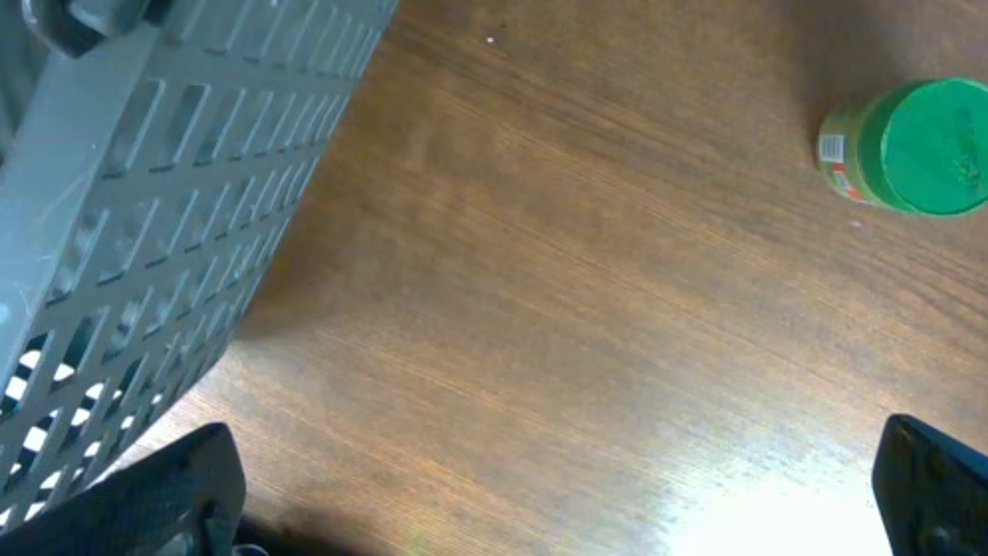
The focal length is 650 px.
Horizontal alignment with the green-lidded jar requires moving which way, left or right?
Right.
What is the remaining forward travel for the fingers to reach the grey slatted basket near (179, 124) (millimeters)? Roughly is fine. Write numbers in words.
One hundred six millimetres.
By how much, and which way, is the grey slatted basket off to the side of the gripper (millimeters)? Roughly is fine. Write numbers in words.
Left one hundred nine millimetres.
